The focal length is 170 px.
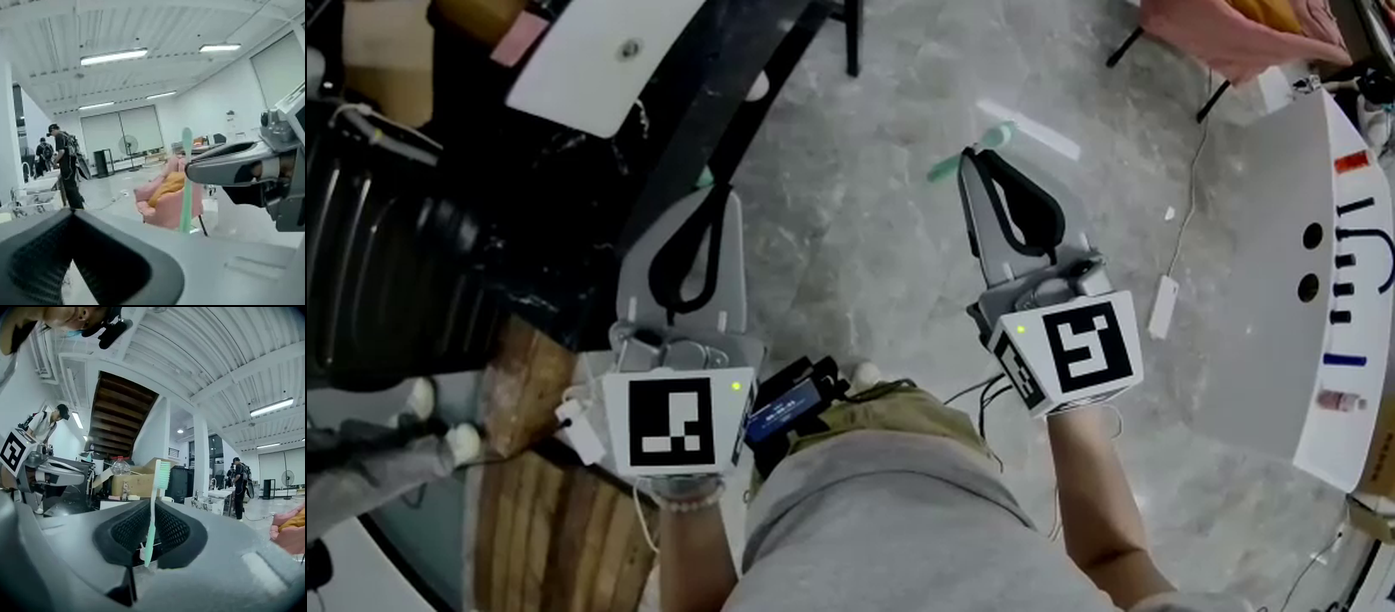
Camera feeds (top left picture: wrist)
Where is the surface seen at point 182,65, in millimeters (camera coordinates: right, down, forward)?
(880, -2131, 4386)

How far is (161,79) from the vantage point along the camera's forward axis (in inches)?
189.92

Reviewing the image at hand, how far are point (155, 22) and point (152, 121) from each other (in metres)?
2.955

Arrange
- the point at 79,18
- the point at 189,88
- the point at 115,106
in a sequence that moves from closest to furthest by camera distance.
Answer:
the point at 79,18 → the point at 115,106 → the point at 189,88

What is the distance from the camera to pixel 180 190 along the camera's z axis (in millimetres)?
1724

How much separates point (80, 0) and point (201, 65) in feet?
13.068

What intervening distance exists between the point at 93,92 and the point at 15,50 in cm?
255.9

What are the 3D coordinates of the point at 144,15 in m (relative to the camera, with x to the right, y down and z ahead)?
(0.053, -1.951, 2.197)

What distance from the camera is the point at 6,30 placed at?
1287mm

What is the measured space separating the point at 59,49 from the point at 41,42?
36.9 cm

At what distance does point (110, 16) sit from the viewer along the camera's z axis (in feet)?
6.425

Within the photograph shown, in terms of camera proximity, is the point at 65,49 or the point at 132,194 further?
the point at 132,194

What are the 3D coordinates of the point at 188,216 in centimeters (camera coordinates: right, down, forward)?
(5.1, 8.4, 25.0)

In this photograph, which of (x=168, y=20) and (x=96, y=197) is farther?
(x=96, y=197)

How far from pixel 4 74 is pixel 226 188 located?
6.921 feet

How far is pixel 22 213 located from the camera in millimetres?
995

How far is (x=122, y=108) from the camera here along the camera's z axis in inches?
191.00

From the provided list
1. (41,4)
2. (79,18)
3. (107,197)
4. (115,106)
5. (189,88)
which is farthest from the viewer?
(189,88)

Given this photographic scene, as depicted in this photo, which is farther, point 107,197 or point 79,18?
point 107,197

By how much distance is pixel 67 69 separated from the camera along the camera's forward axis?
2876 mm

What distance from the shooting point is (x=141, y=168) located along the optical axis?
5.181m

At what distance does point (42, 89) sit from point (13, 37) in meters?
1.819

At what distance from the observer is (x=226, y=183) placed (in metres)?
0.216
